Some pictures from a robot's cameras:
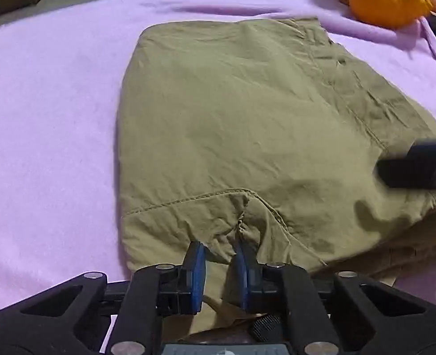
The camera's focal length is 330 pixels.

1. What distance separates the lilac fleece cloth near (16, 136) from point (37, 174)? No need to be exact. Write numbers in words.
Six centimetres
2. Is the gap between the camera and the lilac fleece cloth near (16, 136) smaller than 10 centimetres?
No
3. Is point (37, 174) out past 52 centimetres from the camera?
No
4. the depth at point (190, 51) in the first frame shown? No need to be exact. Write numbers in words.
Twenty-six centimetres
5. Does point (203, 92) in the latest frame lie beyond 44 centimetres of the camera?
No
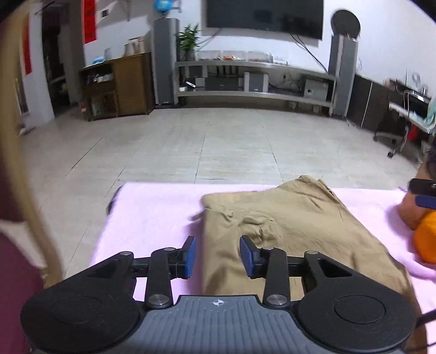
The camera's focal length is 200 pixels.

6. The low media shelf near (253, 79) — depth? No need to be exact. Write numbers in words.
One hundred seventy-six centimetres
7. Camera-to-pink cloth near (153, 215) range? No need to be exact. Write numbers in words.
Thirty centimetres
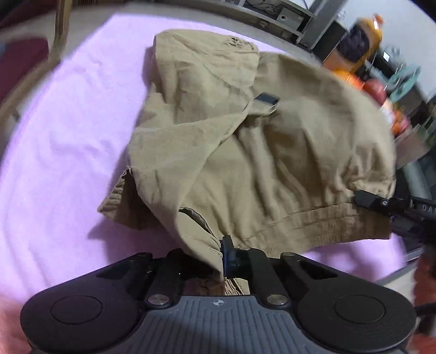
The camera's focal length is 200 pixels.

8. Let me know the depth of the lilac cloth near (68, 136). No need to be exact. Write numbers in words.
Seventeen centimetres
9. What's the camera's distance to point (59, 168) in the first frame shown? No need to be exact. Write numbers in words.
Twenty-two centimetres
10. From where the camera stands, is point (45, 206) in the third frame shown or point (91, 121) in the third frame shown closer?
Point (45, 206) in the third frame shown
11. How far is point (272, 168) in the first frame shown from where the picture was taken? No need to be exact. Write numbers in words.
Seventeen centimetres
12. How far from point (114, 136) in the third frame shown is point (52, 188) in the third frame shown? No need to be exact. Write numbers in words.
Eight centimetres
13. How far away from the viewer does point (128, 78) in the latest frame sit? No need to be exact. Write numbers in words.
Twenty-two centimetres
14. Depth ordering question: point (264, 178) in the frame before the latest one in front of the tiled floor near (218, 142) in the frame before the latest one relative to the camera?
Yes
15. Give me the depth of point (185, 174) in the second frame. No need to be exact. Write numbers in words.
One hundred five centimetres
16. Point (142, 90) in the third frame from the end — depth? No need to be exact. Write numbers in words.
Twenty-three centimetres
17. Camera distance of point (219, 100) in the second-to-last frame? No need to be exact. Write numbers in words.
Two hundred six centimetres
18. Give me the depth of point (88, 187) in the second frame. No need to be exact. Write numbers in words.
Ninety-five centimetres
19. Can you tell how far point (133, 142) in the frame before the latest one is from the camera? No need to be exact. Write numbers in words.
One hundred thirty-five centimetres
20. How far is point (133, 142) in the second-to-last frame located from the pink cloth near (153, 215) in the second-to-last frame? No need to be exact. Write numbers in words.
One hundred twenty-three centimetres
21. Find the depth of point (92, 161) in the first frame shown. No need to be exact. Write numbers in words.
Twenty-two centimetres
